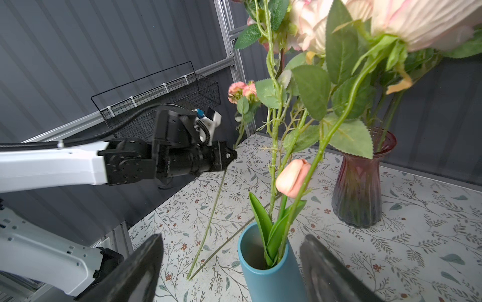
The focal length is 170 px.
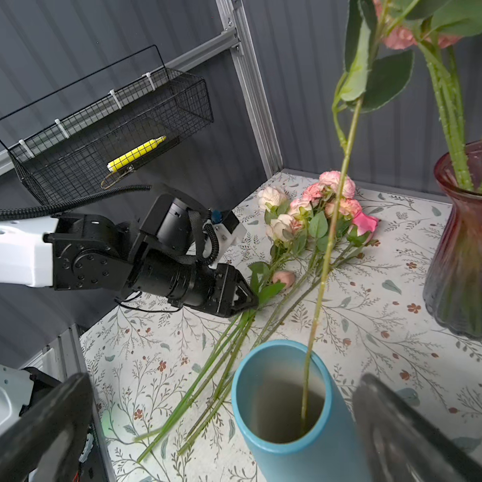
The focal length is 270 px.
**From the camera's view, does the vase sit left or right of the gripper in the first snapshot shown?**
right

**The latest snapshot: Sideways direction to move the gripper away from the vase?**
left

